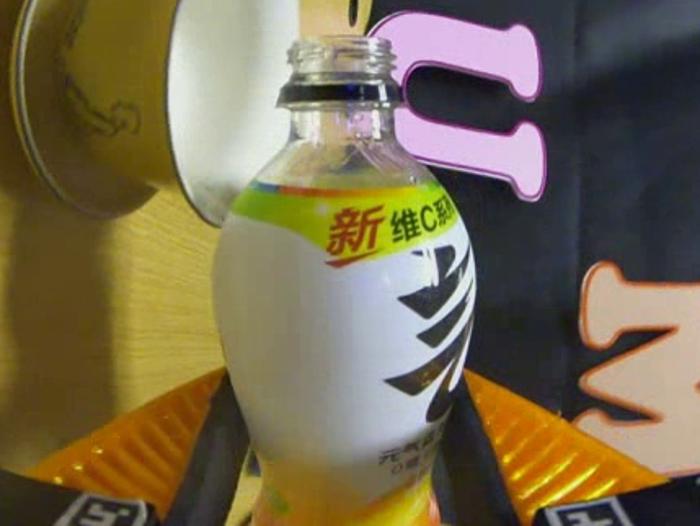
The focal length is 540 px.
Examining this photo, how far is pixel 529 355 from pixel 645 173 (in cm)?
31.7

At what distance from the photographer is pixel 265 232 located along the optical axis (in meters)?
0.105

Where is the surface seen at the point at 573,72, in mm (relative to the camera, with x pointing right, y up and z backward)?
(344, 312, -688)

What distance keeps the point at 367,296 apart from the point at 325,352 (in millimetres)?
16

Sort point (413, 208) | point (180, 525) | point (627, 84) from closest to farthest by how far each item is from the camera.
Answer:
point (180, 525)
point (413, 208)
point (627, 84)

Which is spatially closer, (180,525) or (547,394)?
(180,525)

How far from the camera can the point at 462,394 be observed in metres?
0.134

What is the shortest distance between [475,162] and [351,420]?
59.7cm

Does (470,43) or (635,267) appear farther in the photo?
(470,43)

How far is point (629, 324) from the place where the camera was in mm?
573

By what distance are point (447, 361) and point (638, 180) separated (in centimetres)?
64.0

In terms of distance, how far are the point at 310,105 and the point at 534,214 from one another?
1.949 feet

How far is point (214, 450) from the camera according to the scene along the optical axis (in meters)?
0.108

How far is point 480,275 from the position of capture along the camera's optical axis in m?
0.647

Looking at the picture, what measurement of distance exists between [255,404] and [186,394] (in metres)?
0.022

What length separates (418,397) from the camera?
0.391 feet

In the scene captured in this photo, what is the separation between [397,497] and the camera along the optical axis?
13.1 centimetres

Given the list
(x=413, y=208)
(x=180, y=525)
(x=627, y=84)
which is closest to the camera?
(x=180, y=525)

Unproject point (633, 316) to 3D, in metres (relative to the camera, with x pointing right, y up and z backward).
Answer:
(0.342, -0.091, -0.573)

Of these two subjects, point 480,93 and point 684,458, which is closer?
point 684,458

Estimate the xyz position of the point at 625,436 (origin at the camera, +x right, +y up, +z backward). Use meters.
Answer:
(0.335, -0.268, -0.560)

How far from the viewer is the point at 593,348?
0.587 m

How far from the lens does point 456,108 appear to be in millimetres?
702
